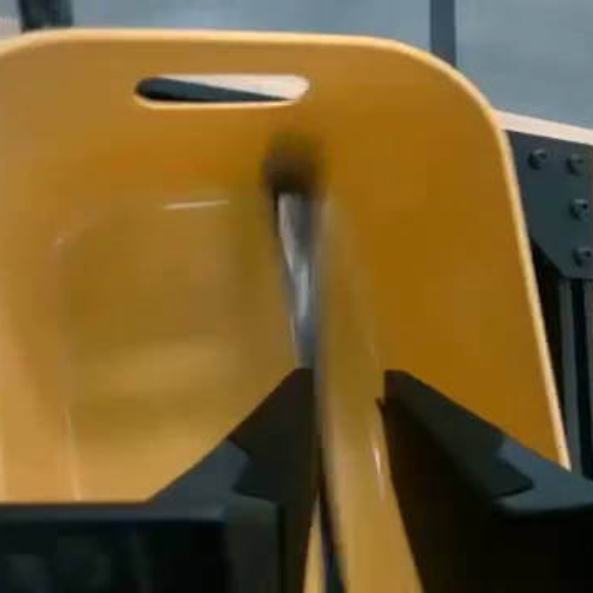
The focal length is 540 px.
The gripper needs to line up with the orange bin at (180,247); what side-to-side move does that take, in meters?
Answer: 0.056 meters left.
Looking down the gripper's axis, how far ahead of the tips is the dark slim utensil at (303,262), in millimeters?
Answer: Approx. 97 millimeters.
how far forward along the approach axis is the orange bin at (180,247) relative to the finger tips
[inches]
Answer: Approx. 3.6 inches.
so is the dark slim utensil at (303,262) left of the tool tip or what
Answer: Yes.
